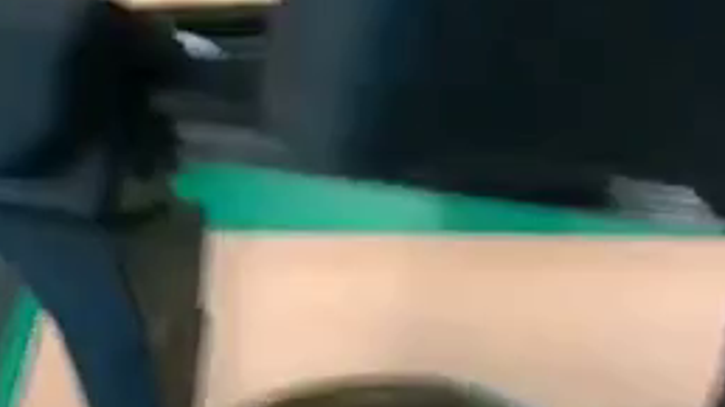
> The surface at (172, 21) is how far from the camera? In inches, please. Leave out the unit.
24.5
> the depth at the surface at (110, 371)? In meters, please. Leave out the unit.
0.133
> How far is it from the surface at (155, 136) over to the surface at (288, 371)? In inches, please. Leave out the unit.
3.8
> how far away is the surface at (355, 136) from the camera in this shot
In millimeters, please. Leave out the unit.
72
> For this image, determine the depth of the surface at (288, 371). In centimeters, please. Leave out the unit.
21.4
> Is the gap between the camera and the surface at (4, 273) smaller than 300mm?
no
